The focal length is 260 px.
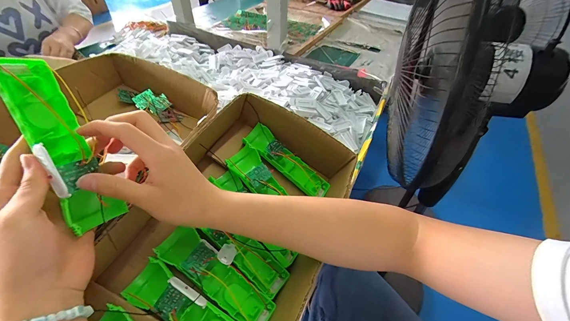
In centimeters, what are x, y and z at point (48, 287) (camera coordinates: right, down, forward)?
(-18.3, 9.8, 20.3)

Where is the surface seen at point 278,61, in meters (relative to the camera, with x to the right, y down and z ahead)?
(-0.019, -0.266, 0.704)

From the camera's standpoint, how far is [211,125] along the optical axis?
36.9 cm

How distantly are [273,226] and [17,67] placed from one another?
28.1 cm

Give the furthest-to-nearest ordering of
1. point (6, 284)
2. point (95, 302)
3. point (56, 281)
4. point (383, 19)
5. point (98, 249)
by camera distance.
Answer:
point (383, 19) > point (98, 249) > point (95, 302) > point (56, 281) > point (6, 284)

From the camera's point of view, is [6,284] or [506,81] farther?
[506,81]

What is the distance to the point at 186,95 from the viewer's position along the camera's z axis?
1.493 feet

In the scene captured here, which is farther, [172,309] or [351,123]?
[351,123]

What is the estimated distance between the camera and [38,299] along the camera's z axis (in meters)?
0.20

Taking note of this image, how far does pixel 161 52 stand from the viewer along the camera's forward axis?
71.6 centimetres

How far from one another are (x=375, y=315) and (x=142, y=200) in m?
0.46

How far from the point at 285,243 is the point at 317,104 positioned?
342 millimetres

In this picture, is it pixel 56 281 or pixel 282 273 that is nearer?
pixel 56 281

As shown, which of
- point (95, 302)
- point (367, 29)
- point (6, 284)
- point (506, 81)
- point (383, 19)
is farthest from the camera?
point (383, 19)

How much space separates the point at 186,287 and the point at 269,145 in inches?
9.00

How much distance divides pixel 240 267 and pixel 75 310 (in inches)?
6.73

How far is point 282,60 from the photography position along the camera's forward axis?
0.72 m

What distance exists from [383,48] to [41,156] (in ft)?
3.38

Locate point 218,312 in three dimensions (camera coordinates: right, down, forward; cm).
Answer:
(-7.5, 17.2, 29.8)

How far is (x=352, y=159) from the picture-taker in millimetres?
420

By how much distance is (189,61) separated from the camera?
0.70 meters

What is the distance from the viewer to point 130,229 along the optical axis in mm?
325

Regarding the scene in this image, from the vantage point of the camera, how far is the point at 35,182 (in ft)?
0.71
